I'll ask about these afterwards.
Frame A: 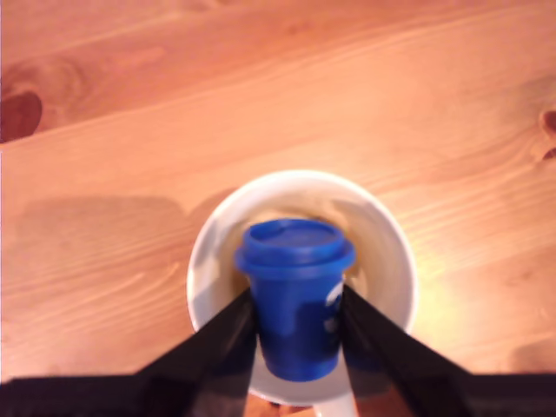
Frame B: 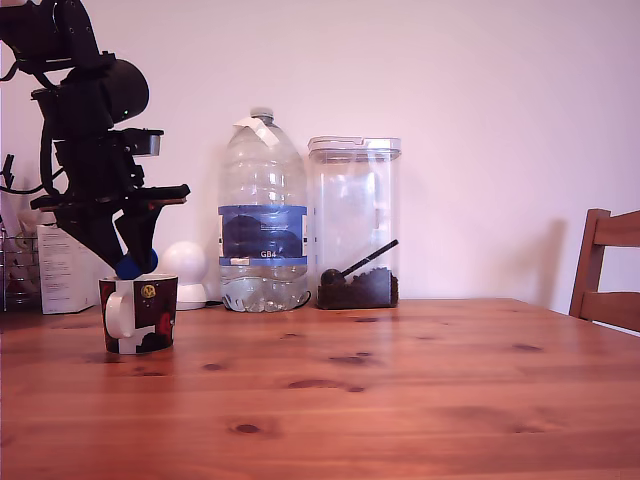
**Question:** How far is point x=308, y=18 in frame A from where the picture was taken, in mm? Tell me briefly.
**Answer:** Somewhere near 236 mm.

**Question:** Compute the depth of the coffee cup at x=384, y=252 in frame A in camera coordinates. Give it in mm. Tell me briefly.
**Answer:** 156 mm from the camera.

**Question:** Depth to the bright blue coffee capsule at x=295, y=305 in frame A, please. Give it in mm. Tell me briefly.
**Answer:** Estimated at 104 mm.

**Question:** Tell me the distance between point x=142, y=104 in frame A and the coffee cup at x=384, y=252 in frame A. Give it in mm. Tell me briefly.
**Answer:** My estimate is 162 mm.

